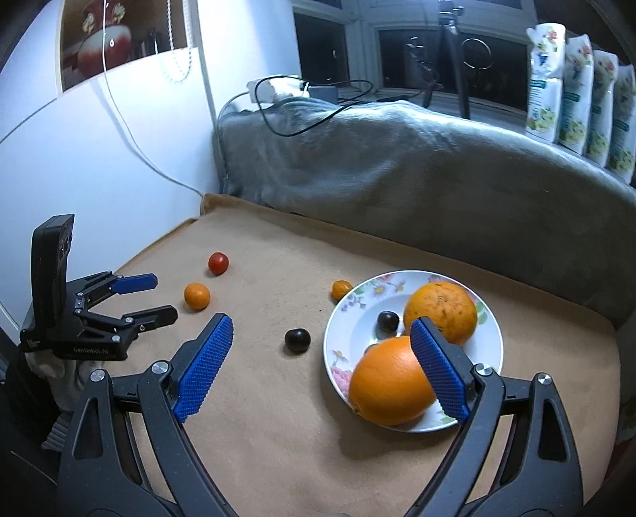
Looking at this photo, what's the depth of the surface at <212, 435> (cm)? 16.5 cm.
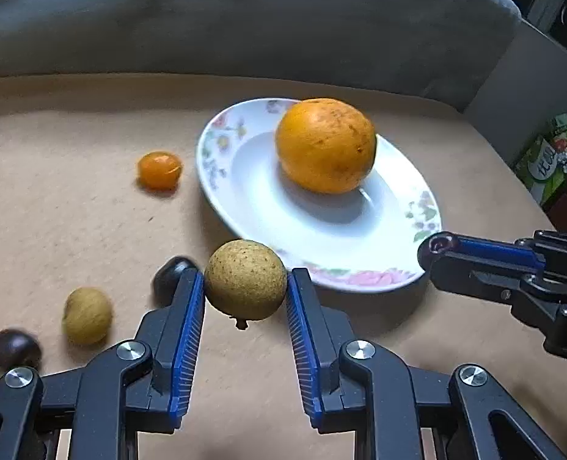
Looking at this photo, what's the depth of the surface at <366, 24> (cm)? 32.0 cm.
